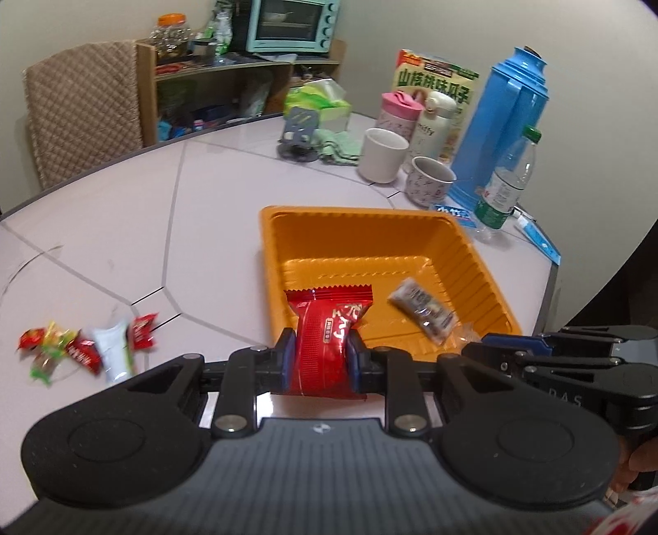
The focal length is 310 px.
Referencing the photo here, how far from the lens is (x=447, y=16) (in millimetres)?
845

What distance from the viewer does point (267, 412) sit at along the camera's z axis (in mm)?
262

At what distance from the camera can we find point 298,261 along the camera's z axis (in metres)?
0.40

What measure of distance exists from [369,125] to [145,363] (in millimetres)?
780

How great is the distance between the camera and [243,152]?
1.885 ft

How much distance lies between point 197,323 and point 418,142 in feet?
1.73

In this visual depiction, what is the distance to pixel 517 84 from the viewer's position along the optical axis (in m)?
0.37

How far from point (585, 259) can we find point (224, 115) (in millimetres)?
1681

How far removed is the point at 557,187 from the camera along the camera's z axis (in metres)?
0.88

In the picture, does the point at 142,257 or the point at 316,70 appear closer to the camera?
the point at 142,257

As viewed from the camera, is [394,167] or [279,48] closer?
[394,167]

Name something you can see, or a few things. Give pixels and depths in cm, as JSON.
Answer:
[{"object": "orange tray", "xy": [271, 263], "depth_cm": 30.0}, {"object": "chair", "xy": [82, 107], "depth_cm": 72.1}, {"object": "grey-white snack packet", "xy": [423, 312], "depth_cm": 34.8}, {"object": "toaster oven", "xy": [292, 24], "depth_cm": 105.2}, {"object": "patterned cup", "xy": [430, 181], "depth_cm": 49.7}, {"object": "white mug", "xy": [380, 154], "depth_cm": 52.4}]

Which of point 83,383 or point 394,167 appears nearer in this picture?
point 83,383

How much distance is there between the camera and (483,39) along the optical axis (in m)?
0.82

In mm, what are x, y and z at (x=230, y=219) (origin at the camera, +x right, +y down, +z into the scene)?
(-132, -59, 432)

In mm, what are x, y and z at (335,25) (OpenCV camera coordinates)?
(68, -1123, 1156)

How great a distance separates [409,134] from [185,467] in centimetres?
66.4

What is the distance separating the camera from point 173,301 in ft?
1.06
